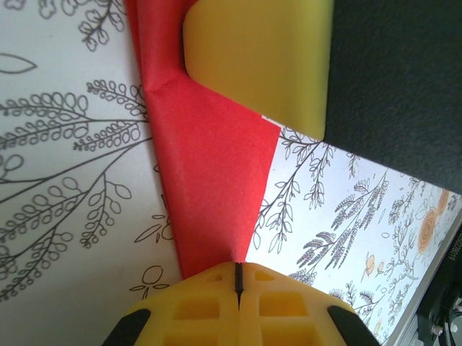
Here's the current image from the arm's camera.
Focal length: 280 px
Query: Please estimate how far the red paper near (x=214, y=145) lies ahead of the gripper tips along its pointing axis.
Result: 0.7 cm
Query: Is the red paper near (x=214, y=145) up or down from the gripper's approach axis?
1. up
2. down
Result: 1
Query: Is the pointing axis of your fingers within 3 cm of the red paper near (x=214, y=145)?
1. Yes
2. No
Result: 2
